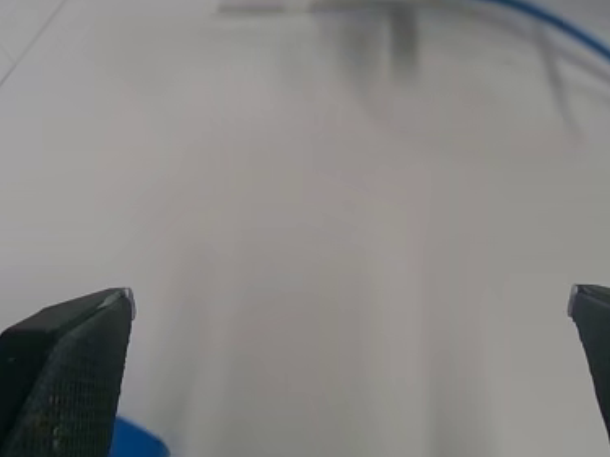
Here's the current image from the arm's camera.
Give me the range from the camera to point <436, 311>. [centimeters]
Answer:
about 23.0 cm
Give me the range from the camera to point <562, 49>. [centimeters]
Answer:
about 32.8 cm
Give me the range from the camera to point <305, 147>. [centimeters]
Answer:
about 29.9 cm
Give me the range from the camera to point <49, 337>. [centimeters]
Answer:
about 7.6 cm
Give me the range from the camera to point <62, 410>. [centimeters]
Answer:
about 7.3 cm
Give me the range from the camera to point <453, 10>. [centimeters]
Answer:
about 36.2 cm
